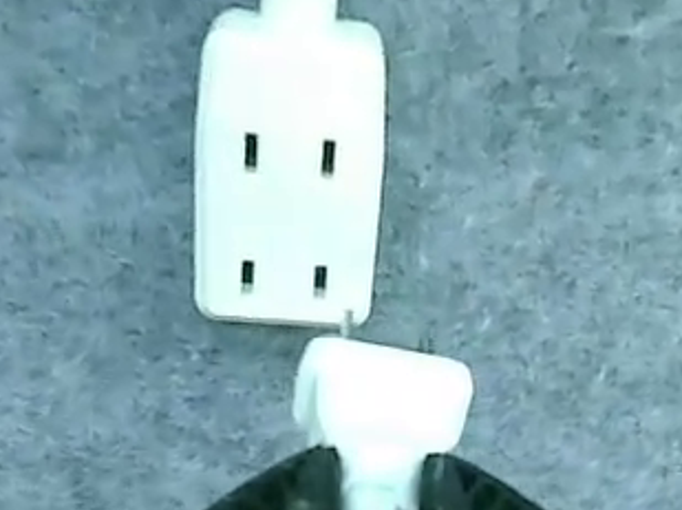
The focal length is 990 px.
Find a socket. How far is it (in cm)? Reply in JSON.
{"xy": [288, 168], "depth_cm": 15.8}
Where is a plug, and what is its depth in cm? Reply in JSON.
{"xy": [382, 396], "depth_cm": 13.9}
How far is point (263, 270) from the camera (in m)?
0.166
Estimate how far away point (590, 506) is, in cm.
20.9
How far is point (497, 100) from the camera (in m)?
0.172
